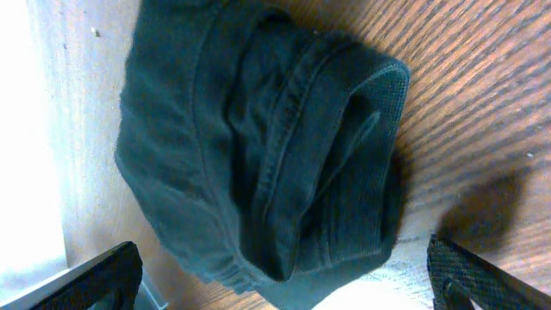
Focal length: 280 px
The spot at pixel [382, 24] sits 88 mm from the camera.
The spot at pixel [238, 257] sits 112 mm from the camera.
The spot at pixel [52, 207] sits 676 mm from the camera.
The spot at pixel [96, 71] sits 247 mm from the camera.
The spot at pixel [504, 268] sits 86 mm from the camera.
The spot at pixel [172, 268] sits 279 mm from the camera.
